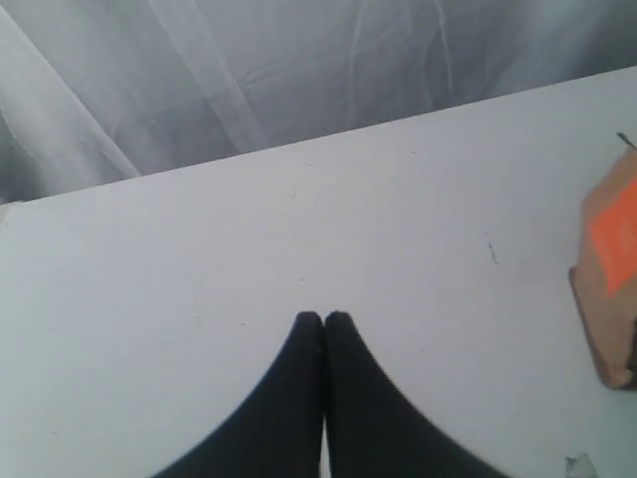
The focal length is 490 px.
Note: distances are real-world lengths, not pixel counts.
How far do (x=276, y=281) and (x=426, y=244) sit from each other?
0.582 ft

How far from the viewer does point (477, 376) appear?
43.5 cm

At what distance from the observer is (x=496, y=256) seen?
0.52 meters

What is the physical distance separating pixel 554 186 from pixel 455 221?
0.12 meters

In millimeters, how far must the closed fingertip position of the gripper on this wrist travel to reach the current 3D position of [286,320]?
419

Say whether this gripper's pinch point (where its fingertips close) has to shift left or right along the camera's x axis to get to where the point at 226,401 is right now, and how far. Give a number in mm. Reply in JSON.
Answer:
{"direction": "left", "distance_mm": 90}

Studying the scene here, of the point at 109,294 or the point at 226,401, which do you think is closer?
the point at 226,401

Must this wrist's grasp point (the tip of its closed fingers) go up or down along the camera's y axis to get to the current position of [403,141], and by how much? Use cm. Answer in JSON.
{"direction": "up", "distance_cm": 13.6}

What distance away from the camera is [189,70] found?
779 millimetres

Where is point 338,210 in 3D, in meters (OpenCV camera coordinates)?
(0.028, -0.008, 0.623)

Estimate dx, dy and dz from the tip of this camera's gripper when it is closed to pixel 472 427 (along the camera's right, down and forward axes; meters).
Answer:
(0.126, 0.142, 0.288)

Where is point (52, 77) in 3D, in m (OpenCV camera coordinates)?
(-0.419, -0.221, 0.783)

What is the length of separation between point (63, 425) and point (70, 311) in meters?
0.16

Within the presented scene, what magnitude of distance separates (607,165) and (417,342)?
30.3cm

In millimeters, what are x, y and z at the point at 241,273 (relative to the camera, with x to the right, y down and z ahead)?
(-92, 69, 596)

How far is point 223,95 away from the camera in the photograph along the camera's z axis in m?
0.81

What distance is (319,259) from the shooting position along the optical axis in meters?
0.58

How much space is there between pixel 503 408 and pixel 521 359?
0.05 metres

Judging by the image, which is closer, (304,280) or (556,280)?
(556,280)

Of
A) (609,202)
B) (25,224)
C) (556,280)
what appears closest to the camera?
(609,202)

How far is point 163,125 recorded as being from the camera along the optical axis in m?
0.86

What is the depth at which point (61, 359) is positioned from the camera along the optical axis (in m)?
0.57

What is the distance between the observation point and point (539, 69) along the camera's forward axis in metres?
0.75

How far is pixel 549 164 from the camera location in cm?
58.1

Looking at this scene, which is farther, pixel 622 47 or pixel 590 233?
pixel 622 47

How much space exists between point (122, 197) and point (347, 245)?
1.302 feet

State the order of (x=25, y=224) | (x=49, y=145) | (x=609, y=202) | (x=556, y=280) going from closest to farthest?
(x=609, y=202) → (x=556, y=280) → (x=25, y=224) → (x=49, y=145)
